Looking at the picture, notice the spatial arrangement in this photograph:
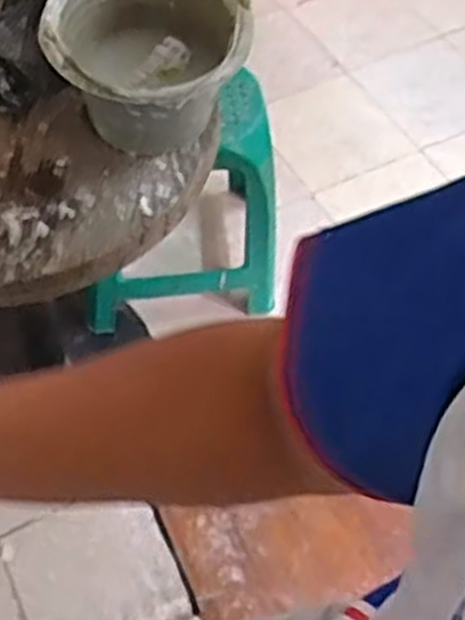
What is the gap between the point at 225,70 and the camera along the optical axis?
0.962 m

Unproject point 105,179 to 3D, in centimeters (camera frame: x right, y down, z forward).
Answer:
(-15.8, -16.2, 108.1)

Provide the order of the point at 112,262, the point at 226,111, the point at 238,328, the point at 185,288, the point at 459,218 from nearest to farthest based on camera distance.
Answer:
the point at 459,218 → the point at 238,328 → the point at 112,262 → the point at 226,111 → the point at 185,288

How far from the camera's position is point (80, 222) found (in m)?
1.029

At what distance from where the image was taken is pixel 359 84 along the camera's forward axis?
2260mm

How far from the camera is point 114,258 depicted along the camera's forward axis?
100.7cm

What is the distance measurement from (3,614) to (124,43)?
95.9 cm

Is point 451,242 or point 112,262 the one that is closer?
point 451,242

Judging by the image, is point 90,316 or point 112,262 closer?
point 112,262

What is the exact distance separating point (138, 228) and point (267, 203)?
59.1cm

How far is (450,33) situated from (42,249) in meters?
1.693

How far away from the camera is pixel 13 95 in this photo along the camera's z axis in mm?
1123

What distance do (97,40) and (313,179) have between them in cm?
109.8

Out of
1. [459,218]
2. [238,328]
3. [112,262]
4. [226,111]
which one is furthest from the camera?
[226,111]

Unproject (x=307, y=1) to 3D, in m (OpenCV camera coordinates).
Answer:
(0.218, -0.874, 2.438)

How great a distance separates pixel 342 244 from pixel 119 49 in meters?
0.835

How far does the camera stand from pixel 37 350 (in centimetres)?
179.6

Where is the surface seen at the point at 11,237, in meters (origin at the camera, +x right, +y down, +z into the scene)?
(-0.260, -0.084, 1.018)

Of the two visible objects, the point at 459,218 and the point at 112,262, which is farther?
the point at 112,262

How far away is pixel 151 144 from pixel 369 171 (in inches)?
44.55

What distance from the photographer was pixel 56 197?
1056 millimetres

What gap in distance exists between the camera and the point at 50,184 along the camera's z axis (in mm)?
1069

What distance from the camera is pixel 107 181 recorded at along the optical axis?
107.8 cm
